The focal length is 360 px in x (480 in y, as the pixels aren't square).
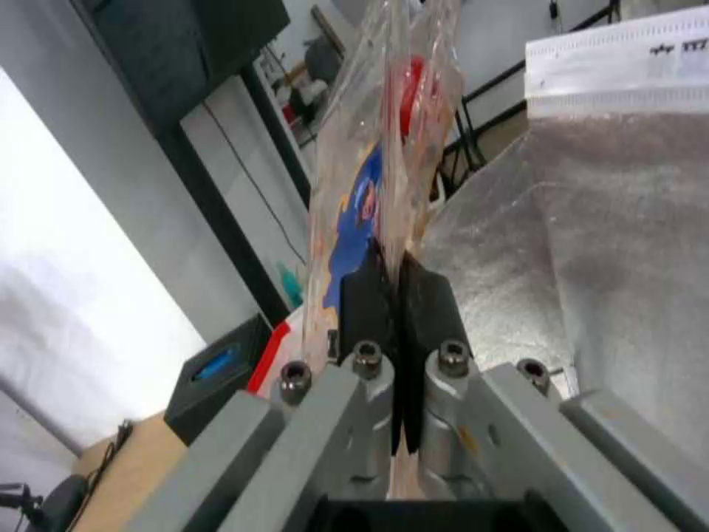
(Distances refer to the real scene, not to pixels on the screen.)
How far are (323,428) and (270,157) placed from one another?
1268 mm

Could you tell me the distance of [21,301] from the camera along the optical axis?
78.1cm

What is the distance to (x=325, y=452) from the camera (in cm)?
6.7

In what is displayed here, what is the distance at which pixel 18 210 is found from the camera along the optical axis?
0.678 meters

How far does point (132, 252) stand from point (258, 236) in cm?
41.6

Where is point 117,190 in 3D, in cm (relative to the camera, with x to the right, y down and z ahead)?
(-46.3, -11.0, 69.4)

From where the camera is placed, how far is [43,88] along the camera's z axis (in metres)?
0.607

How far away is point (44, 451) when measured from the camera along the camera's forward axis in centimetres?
97.1

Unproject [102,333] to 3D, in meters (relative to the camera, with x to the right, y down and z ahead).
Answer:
(-0.576, 0.116, 0.810)

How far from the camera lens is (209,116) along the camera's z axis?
99.7cm

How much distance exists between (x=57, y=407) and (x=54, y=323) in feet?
0.820

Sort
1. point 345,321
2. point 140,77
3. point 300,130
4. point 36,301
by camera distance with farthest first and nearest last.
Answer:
point 300,130 → point 36,301 → point 140,77 → point 345,321

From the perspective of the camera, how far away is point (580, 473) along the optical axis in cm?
6.0

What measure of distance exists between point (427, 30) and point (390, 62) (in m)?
0.018

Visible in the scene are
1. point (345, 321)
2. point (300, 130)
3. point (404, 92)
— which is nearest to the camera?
point (345, 321)

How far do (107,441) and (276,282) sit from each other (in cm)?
55.1

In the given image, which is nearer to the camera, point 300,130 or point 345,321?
point 345,321

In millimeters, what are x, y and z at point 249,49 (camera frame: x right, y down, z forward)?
(-282, -431, 952)

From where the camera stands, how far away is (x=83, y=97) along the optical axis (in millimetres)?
668

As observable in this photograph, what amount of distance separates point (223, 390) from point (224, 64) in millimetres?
566

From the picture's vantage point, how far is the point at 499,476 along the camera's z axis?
0.077 m

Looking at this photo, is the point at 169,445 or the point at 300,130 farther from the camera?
the point at 300,130
